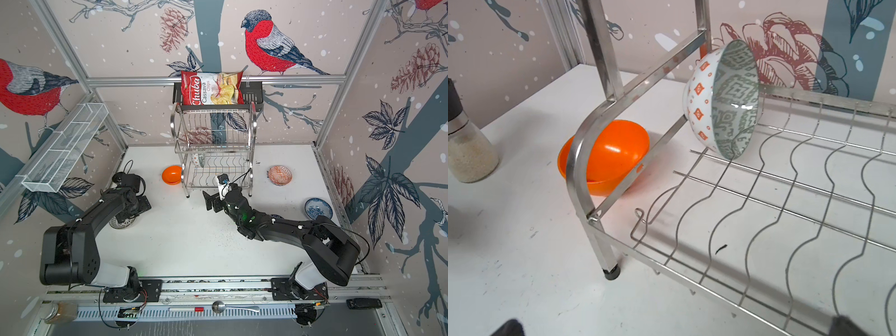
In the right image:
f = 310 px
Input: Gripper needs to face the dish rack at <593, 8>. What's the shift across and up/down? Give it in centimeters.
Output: left by 5.6 and up by 7.9
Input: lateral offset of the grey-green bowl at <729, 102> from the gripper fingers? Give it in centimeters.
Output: right by 6.9
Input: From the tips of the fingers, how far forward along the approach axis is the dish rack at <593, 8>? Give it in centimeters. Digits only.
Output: 17.4
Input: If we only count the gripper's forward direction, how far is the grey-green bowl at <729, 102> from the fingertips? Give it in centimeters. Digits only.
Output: 30.7
